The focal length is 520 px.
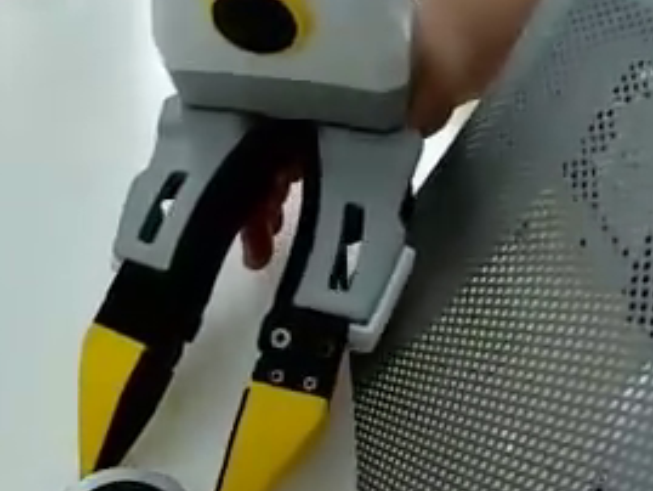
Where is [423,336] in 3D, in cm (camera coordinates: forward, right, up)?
(21.1, 4.2, -3.6)

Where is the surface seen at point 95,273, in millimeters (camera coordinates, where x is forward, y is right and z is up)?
(211, -102, -12)

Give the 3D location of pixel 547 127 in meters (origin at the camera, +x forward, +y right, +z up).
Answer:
(0.183, 0.088, 0.045)

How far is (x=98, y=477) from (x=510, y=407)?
0.438 feet

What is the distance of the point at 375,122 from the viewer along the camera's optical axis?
0.501ft

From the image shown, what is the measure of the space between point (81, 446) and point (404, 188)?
121mm

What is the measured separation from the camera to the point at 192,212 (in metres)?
0.154

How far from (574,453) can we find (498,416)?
0.034 meters

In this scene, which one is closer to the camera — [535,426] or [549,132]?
[535,426]

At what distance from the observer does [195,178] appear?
6.24 inches

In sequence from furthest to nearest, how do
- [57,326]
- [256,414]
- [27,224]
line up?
[27,224] > [57,326] > [256,414]

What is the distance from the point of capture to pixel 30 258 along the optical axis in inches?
8.20

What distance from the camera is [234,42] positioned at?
0.131 meters

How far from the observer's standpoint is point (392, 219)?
148 millimetres

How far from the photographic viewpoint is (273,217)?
0.703ft

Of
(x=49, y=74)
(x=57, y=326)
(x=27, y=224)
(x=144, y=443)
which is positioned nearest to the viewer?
(x=144, y=443)

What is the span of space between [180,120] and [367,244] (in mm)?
77

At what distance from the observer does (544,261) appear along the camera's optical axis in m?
0.175

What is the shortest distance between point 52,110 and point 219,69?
281 mm

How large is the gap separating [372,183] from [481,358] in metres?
0.079

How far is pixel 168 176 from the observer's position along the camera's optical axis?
0.160m

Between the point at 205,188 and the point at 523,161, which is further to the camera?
the point at 523,161

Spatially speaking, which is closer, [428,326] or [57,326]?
[57,326]
